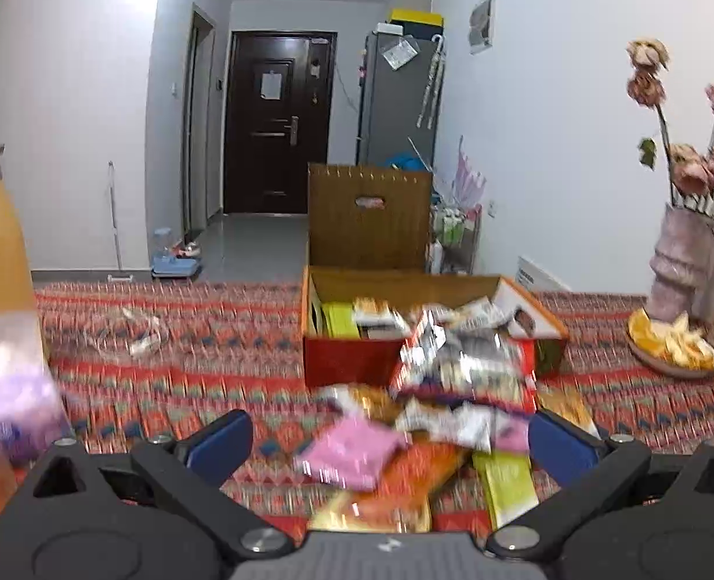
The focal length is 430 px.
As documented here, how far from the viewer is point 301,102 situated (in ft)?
13.978

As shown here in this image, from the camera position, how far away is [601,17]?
1000 mm

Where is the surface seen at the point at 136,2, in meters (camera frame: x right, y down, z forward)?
(-1.395, -1.769, 1.982)

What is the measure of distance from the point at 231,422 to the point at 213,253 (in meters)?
3.366

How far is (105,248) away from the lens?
99.12 inches

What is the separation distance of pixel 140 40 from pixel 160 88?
15.59 inches

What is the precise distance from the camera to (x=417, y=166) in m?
2.607

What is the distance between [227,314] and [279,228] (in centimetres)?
356.1

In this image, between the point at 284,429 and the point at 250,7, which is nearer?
the point at 284,429

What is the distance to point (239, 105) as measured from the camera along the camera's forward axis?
4.188m

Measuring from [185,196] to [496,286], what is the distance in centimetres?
329.3

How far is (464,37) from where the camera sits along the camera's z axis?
2.244 m

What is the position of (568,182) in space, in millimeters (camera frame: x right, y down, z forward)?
(699, -365, 1298)

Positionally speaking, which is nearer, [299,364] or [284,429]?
[284,429]

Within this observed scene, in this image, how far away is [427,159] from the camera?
9.739ft

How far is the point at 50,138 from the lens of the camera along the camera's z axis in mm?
2198

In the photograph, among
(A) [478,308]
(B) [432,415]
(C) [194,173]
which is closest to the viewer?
(B) [432,415]

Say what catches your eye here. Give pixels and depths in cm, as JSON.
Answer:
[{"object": "orange packet", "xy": [395, 495], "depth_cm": 30.6}, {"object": "big silver-and-red bag", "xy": [465, 367], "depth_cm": 41.3}, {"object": "pink packet", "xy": [349, 454], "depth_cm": 34.0}, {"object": "open cardboard box", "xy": [349, 361], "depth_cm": 45.1}, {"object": "green packet", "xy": [506, 477], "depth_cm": 31.9}]
